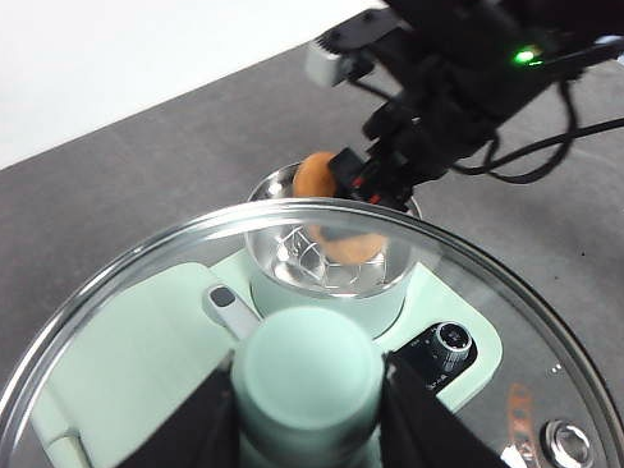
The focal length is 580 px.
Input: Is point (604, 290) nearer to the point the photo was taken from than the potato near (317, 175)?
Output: No
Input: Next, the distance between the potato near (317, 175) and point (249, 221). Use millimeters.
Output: 301 mm
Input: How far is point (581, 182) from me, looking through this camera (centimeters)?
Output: 74.2 cm
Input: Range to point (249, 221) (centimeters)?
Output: 18.3 cm
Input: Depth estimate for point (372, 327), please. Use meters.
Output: 0.506 m
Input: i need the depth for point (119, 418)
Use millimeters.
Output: 423 mm
